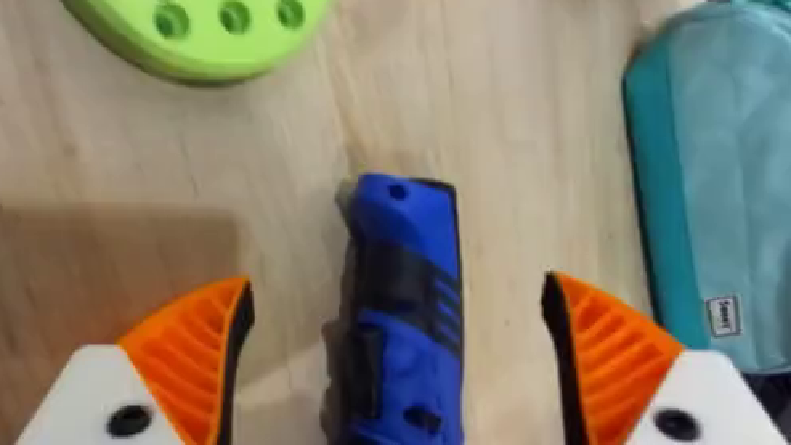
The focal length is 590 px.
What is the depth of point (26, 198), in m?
0.164
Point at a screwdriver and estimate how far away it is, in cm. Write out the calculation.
Location: (395, 328)
Opposite edges: (342, 362), (461, 370)
Size in pixels = sqrt((461 - 342)^2 + (370 - 362)^2) = 119 px
True size: about 4.5 cm
Depth = focal length * true size / size in pixels = 590 * 4.5 / 119 = 22.3 cm
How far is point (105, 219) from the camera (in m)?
0.177
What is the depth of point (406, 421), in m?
0.211
